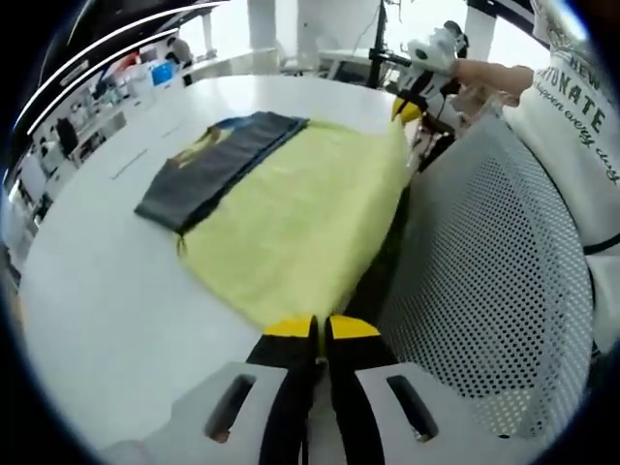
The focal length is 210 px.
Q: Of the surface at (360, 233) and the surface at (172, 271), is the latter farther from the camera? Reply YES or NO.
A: YES
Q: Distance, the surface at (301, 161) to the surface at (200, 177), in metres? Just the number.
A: 0.161
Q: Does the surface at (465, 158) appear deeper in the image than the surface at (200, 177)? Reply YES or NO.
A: NO
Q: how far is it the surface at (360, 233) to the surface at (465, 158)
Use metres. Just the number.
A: 0.139
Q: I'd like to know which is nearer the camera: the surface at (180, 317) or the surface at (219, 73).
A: surface at (180, 317)
